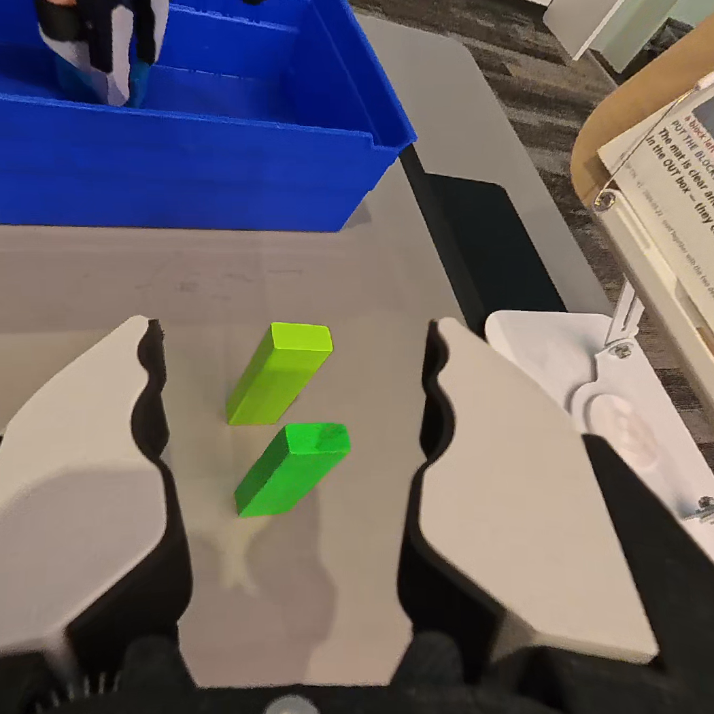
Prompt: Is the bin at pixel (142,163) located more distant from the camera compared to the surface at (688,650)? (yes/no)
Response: Yes.

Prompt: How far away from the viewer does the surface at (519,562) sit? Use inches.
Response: The camera is 2.9 in from the surface at (519,562).

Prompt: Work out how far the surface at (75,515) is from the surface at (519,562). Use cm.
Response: Looks like 6.0 cm.

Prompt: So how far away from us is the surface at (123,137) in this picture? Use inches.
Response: The surface at (123,137) sits about 11.2 in away.

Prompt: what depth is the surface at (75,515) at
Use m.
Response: Close to 0.073 m.

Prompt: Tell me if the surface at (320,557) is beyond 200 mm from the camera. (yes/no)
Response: Yes.

